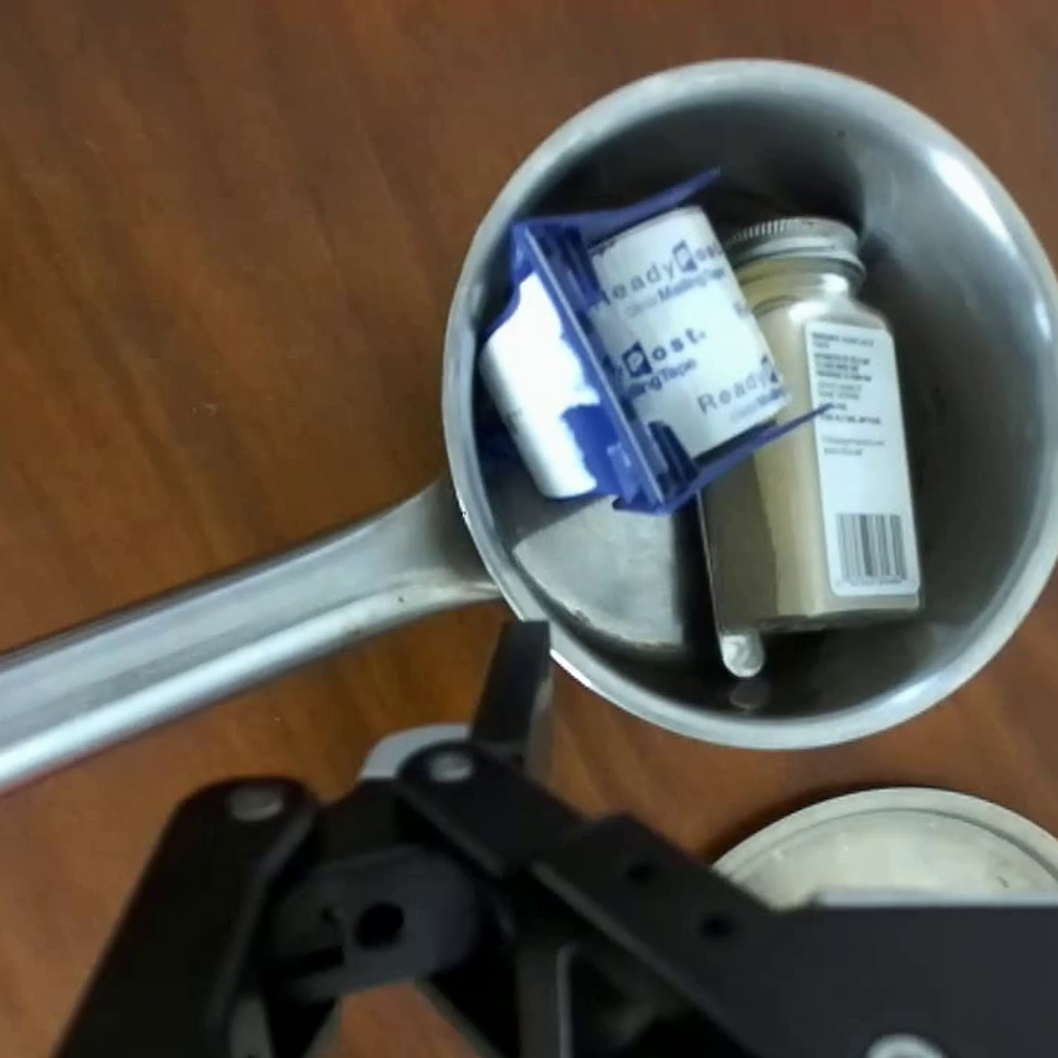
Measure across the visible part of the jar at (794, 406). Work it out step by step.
True size ≈ 10.4 cm
Edge pixels: (772, 222), (821, 627)
Size in the image = √((821 - 772)² + (627 - 222)²) = 408 px
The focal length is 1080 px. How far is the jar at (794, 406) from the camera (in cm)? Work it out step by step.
Depth = focal length · true size / size in the image = 1080 · 10.4 / 408 = 27.5 cm
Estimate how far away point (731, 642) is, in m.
0.292
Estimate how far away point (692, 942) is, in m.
0.082
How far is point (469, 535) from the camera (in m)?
0.225
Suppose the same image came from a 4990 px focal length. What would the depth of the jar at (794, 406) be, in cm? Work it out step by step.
Depth = focal length · true size / size in the image = 4990 · 10.4 / 408 = 127.2 cm
